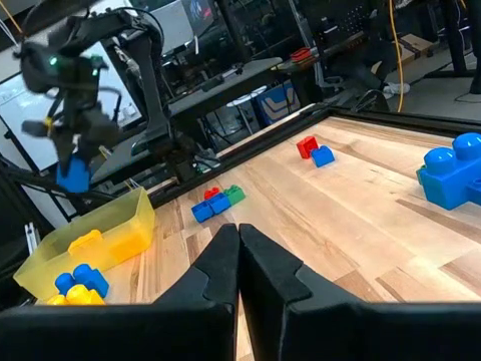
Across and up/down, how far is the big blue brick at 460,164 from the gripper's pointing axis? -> Right 235 mm and down 40 mm.
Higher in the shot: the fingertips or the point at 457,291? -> The fingertips.
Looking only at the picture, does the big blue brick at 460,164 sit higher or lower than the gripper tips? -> Higher.
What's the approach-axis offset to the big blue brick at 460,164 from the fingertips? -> 208 mm.
